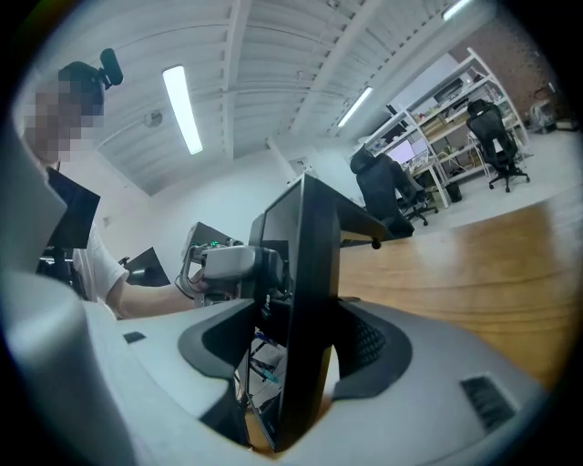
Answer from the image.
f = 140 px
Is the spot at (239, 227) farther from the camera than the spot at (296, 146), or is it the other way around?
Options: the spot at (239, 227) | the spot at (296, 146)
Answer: the spot at (296, 146)
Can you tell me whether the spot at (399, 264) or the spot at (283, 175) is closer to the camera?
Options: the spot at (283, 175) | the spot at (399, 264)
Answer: the spot at (399, 264)
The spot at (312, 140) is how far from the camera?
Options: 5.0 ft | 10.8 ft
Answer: 10.8 ft
